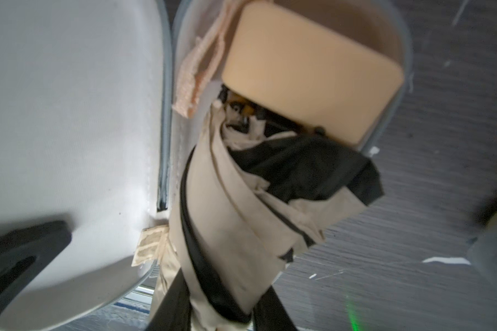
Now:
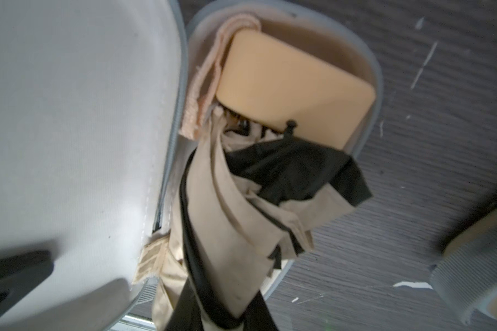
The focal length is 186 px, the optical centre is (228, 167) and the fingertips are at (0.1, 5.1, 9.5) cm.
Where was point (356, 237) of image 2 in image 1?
[380, 211]
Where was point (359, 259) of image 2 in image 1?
[383, 235]
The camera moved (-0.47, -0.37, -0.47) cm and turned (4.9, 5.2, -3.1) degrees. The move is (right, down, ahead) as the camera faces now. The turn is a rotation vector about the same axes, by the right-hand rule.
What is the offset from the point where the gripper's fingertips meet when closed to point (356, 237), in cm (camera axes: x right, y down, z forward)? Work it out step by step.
Match in image 1: (380, 211)
Lens distortion: small
Without the rotation = (380, 211) rotated by (-4.9, -5.2, 3.1) degrees = (354, 232)
Parallax in y = 232 - 237 = -5 px, too small to triangulate
Depth ~ 11.0 cm
Right of the camera ~ 7.6 cm
Down from the camera ~ 3.9 cm
Offset = (right, down, depth) - fingertips = (7.6, 3.9, 11.0) - (0.1, 5.1, 9.5) = (7.5, -1.2, 1.5) cm
Between the fingers? no
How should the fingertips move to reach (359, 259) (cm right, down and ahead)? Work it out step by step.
Match in image 1: (383, 235)
Lens distortion: small
Without the rotation = (383, 235) rotated by (-4.9, -5.2, 3.1) degrees = (357, 256)
Parallax in y = 256 - 259 = -3 px, too small to triangulate
Depth ~ 11.9 cm
Right of the camera ~ 8.4 cm
Down from the camera ~ 5.5 cm
Offset = (right, down, depth) - fingertips = (8.4, 5.5, 11.9) - (0.1, 5.1, 9.5) = (8.3, 0.4, 2.4) cm
Between the fingers? no
